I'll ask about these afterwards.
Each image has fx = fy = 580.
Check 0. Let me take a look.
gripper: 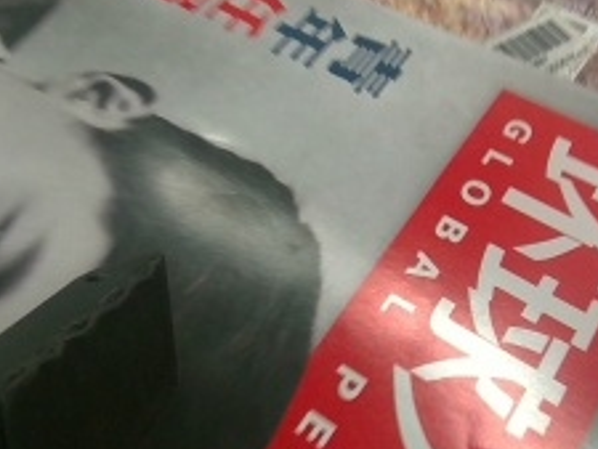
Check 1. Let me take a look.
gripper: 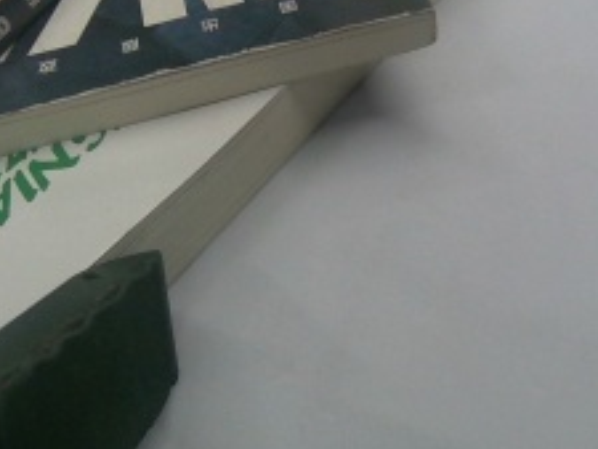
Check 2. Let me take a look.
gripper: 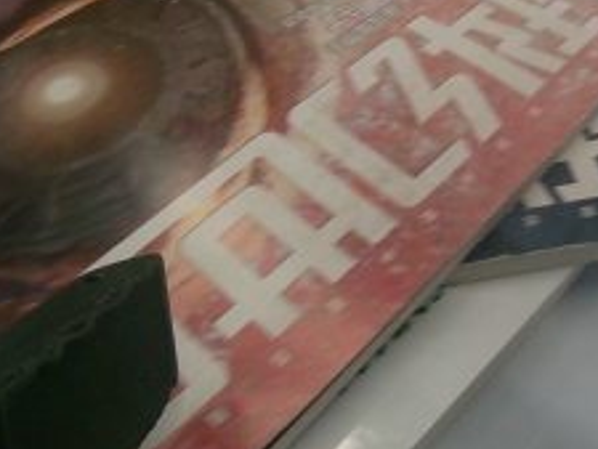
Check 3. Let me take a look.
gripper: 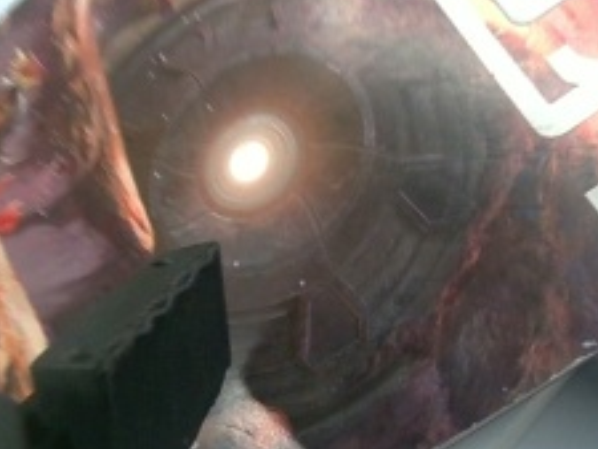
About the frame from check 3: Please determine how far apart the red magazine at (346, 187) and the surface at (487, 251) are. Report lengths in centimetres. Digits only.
4.3

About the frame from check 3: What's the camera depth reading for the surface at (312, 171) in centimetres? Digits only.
13.2

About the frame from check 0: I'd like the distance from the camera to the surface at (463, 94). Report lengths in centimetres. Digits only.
13.4

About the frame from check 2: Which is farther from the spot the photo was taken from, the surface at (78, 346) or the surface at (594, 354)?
surface at (594, 354)

